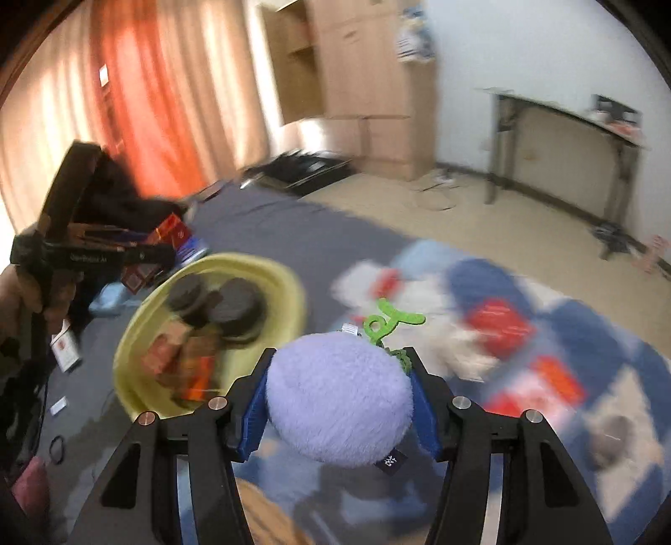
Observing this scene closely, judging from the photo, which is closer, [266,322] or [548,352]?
[548,352]

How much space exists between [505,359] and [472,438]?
163mm

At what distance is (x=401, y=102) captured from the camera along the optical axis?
1.23m

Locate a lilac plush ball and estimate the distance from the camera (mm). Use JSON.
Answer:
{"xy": [339, 394], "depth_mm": 87}

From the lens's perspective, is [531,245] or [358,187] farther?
[358,187]

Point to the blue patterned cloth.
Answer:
(587, 318)

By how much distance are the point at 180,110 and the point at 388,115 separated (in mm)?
1294

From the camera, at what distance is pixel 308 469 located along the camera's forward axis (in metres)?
0.17

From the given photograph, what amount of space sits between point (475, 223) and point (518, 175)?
26.08 inches

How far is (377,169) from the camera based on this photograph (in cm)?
165.5

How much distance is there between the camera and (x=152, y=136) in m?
1.09

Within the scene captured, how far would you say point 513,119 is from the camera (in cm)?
104.8

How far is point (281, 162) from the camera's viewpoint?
178.3 centimetres

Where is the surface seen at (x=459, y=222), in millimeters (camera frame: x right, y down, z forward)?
(606, -296, 1149)

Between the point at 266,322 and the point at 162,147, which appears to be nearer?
the point at 266,322

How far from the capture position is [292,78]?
1.47m

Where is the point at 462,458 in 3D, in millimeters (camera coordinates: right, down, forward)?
(33, 46, 50)

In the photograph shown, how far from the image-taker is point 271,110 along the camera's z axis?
5.136 ft

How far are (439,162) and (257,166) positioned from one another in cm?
136.6
